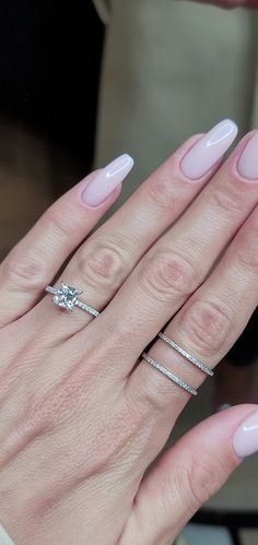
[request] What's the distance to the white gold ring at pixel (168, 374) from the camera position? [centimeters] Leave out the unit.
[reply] 29.3
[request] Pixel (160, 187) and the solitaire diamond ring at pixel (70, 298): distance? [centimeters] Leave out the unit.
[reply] 4.1
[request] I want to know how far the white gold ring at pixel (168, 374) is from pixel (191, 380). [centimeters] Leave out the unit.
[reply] 0.7
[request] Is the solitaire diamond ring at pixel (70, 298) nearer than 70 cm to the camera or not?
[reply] Yes.
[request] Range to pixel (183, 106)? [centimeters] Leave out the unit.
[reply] 34.8
